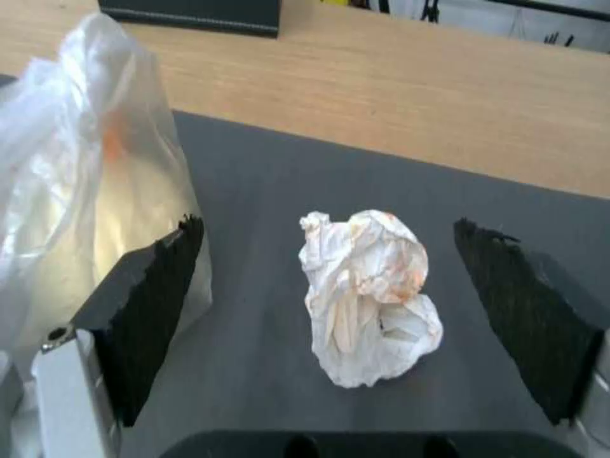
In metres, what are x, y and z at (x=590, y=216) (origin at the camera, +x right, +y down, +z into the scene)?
(0.230, -0.007, 0.245)

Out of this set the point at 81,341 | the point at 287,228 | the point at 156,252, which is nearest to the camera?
the point at 81,341

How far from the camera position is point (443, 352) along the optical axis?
167 mm

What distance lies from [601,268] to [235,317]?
25.5cm

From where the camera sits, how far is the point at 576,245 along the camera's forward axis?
0.738 feet

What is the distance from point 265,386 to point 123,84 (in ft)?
0.38

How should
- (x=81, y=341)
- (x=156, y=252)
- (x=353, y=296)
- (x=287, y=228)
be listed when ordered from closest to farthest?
(x=81, y=341) → (x=156, y=252) → (x=353, y=296) → (x=287, y=228)

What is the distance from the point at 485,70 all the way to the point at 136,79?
380 millimetres

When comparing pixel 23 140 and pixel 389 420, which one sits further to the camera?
pixel 389 420

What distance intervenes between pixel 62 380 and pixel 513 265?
118 millimetres

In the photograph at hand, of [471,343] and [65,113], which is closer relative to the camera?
[65,113]

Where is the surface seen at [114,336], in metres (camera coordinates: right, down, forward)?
(-0.045, 0.019, 0.071)

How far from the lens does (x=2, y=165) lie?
106 mm

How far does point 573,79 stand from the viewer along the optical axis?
0.39 metres

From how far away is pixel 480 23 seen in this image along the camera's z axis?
7.667ft

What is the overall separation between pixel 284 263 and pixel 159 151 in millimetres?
79

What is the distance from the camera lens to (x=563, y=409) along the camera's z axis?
75 mm

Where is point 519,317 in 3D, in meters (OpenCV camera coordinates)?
(0.063, 0.020, 0.090)

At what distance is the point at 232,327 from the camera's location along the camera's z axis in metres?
0.16

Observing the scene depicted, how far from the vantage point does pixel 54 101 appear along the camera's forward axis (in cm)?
11.5

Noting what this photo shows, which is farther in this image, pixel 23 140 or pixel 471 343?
pixel 471 343

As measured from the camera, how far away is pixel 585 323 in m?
0.07

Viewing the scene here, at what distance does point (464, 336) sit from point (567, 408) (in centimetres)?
10.3
